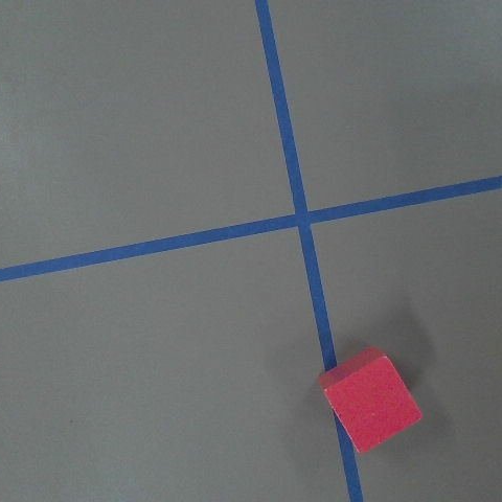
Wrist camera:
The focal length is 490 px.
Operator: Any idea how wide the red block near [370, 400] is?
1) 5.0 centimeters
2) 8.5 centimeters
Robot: 1) 5.0 centimeters
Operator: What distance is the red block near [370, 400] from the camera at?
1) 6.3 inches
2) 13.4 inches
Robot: 2) 13.4 inches
